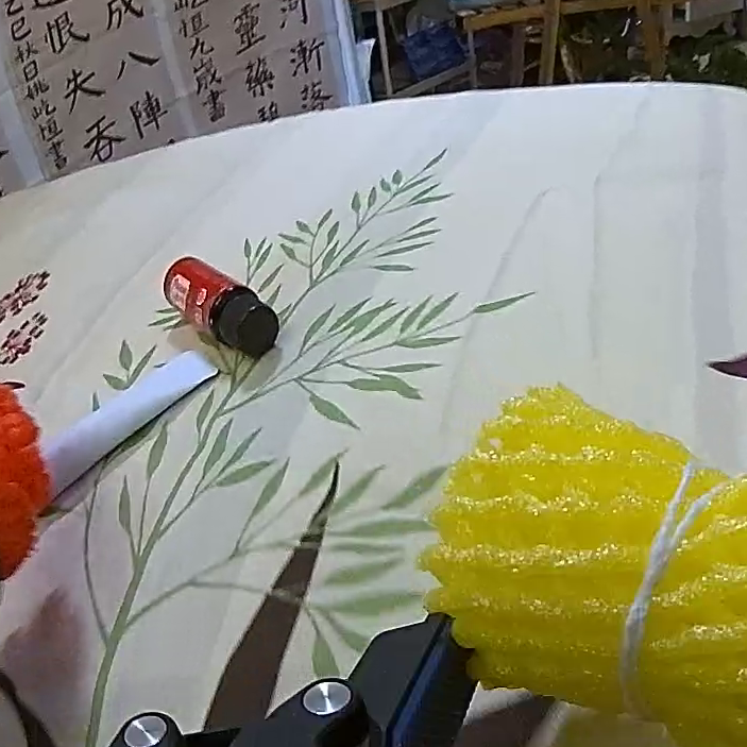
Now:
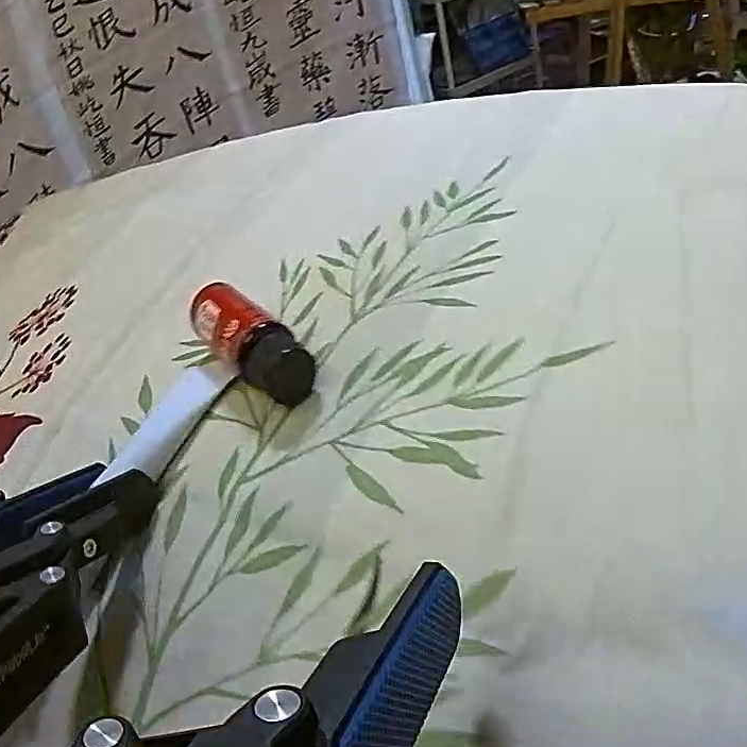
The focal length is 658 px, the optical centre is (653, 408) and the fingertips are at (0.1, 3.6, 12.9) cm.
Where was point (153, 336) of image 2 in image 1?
[127, 310]
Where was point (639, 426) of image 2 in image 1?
[553, 356]
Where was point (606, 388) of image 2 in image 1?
[527, 328]
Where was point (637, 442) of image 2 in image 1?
[551, 368]
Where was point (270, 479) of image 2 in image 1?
[242, 412]
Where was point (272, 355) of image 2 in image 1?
[240, 314]
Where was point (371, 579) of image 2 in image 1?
[330, 482]
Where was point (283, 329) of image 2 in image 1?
[249, 292]
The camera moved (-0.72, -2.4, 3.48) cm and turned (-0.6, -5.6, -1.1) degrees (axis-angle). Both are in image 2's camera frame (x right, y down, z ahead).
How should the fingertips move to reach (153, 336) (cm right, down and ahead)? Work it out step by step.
Same point in image 1: (127, 310)
Lens distortion: too large to triangulate
Depth by eye: about 22.4 cm
Right of the camera: about -21.8 cm
Down from the camera: about -3.1 cm
Offset = (right, down, depth) - fingertips = (-21.8, -3.1, 22.4) - (0.1, 3.6, 12.9) = (-21.9, -6.7, 9.5) cm
Is that point where the fingertips would close? no
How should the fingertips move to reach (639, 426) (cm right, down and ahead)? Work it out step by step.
Same point in image 1: (553, 356)
Lens distortion: small
Corrected for the turn = (553, 356) rotated by (0.6, 5.6, 1.1) degrees = (619, 348)
Disparity in y = 348 - 426 = -78 px
Pixels from centre = 348 - 408 = -60 px
Depth = (focal length * move down - pixels from centre * move ahead) / disparity = (658 * (-2.4) - (-60) * 3.48) / (-78) = (-1579.2 - (-208.8)) / (-78) = -1370.4 / (-78) = 17.6 cm
Right of the camera = (x - centre x) * depth / focal length = (639 - 653) * 17.6 / 658 = -0.4 cm
Down from the camera = (y - centre y) * depth / focal length = (426 - 408) * 17.6 / 658 = 0.5 cm
Offset = (right, down, depth) - fingertips = (-0.4, 0.5, 17.6) - (0.1, 3.6, 12.9) = (-0.5, -3.1, 4.7) cm
Is that point where the fingertips would close? no
